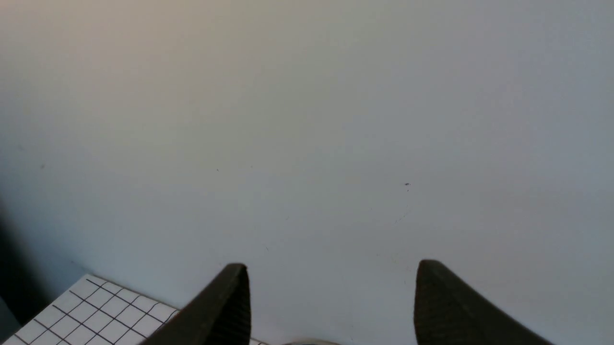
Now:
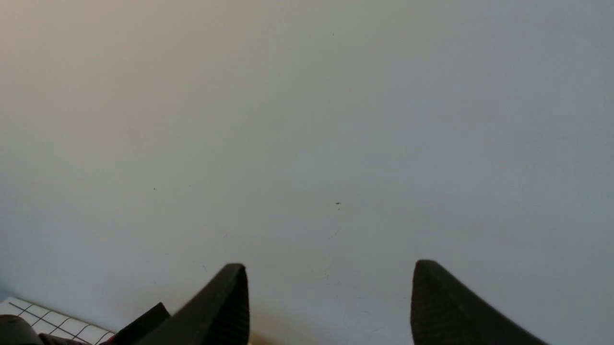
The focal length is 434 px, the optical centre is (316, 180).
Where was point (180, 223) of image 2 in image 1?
[240, 205]
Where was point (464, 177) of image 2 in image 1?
[554, 156]
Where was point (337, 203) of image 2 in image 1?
[404, 186]
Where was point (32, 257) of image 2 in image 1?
[105, 237]
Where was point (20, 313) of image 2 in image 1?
[96, 289]
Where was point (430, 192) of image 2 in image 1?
[512, 174]
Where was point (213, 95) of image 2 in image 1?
[270, 73]
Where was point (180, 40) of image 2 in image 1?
[236, 17]
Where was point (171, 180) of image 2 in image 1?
[231, 163]
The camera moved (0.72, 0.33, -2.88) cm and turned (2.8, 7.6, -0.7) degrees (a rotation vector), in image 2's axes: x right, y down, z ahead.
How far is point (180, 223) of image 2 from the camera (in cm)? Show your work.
Same point in image 1: (240, 205)
Lens distortion: small
With the camera's turn undone = (240, 205) rotated by (-2.8, -7.6, 0.7) degrees = (178, 226)
Disparity in y = 226 - 223 = 3 px, too small to triangulate
Depth ≈ 60.8 cm
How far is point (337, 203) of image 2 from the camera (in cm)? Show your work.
Same point in image 1: (404, 186)
Lens distortion: small
With the camera's turn undone = (404, 186) rotated by (-2.8, -7.6, 0.7) degrees = (345, 208)
Disparity in x = 345 - 337 = 8 px, too small to triangulate
Depth ≈ 48.4 cm
